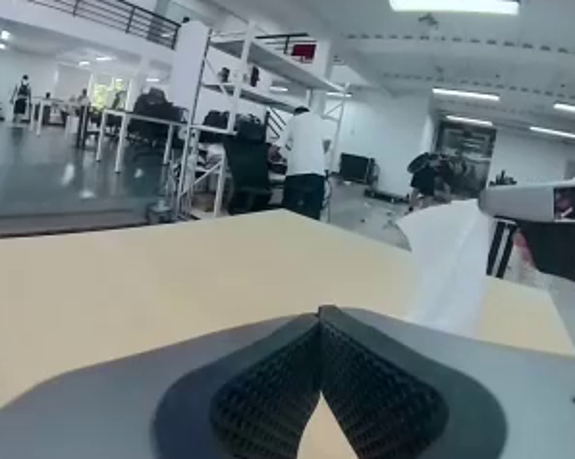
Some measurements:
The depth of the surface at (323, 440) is 1 foot.
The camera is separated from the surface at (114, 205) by 7 feet.
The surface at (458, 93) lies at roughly 13 feet from the camera.
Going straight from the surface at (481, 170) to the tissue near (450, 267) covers 18 feet.
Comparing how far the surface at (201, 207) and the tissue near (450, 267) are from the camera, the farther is the surface at (201, 207).
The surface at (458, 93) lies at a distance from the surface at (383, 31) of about 6 feet.
